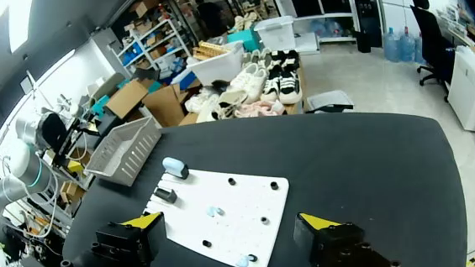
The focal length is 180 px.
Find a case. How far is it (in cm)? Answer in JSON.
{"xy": [174, 166], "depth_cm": 34.8}
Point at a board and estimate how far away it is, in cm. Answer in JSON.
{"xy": [247, 225], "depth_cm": 25.9}
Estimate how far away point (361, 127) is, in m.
0.287
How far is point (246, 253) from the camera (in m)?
0.228
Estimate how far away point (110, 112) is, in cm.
126.1
